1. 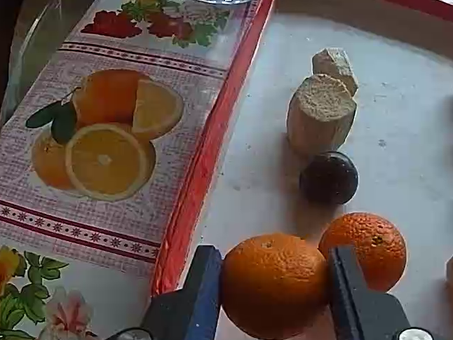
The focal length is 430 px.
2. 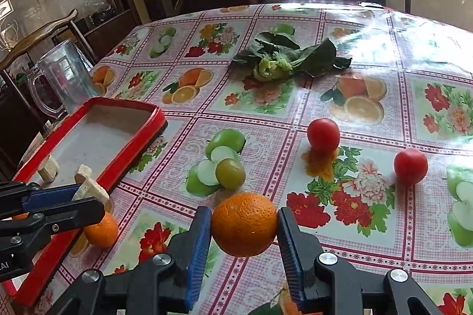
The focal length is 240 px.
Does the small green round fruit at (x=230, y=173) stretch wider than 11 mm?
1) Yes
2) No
1)
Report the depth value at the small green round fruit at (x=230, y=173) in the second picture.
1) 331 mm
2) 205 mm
2)
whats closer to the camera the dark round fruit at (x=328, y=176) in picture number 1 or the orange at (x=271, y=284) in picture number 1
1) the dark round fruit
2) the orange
2)
